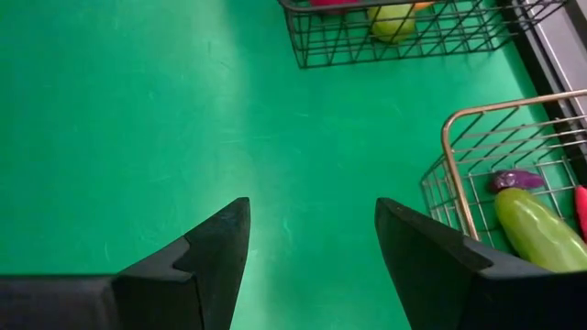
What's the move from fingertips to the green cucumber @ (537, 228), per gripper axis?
Right by 20.0 centimetres, then down by 8.6 centimetres, then forward by 12.2 centimetres.

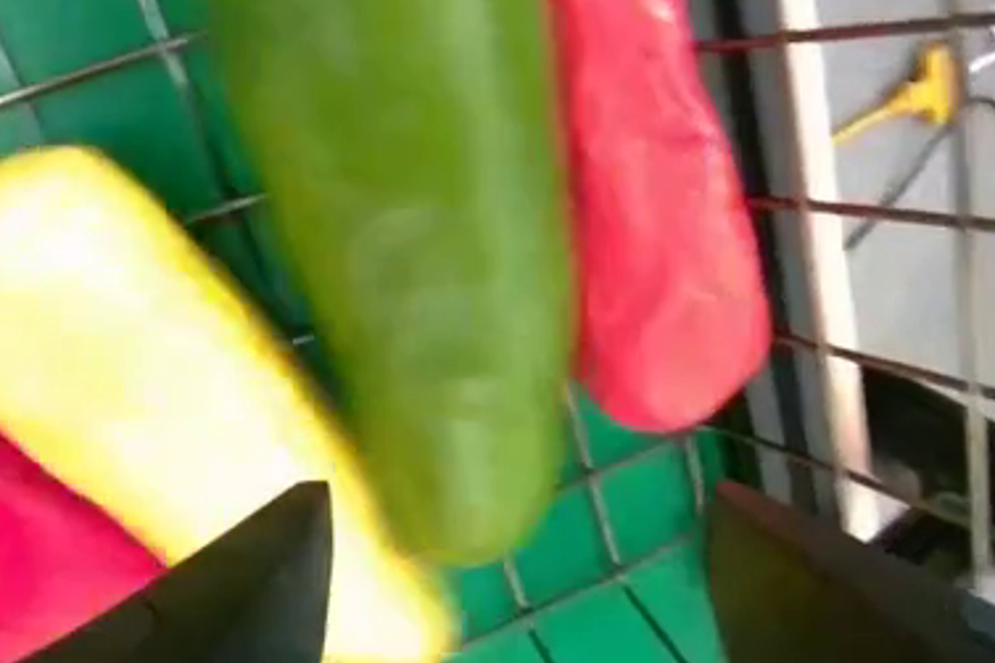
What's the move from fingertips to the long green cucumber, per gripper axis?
Left by 2.0 centimetres, then up by 3.6 centimetres, then forward by 3.3 centimetres.

